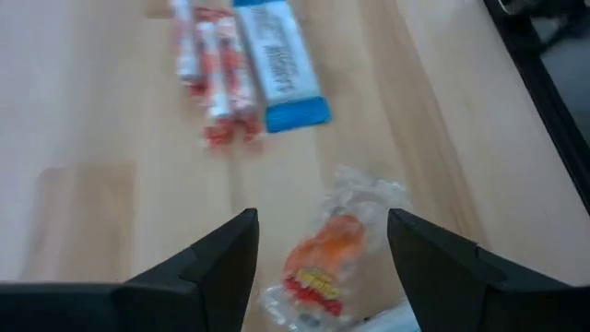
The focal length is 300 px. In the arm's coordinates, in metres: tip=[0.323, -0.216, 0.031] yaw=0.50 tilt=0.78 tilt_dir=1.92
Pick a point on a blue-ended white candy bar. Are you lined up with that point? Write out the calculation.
Blue-ended white candy bar: pixel (298, 109)
Where the gripper would land, going straight down: (309, 238)
Offset right in the picture ≈ -0.007 m
Offset up in the picture ≈ 0.066 m
Picture right, in the arm's axes = (cos(yaw), sin(yaw)) = (cos(0.50), sin(0.50)) = (0.878, 0.479)
Picture up, in the arm's axes = (-sin(yaw), cos(yaw)) = (-0.479, 0.878)
Move = offset right · picture right + offset up · picture up = -0.007 · (0.878, 0.479) + 0.066 · (-0.479, 0.878) = (-0.038, 0.055) m
Goal = tip + move = (0.323, -0.216) + (-0.038, 0.055) = (0.285, -0.161) m
Distance to move = √((-0.038)² + 0.055²) = 0.067 m
Lined up (within 0.02 m)? 0.067 ≥ 0.02, so no
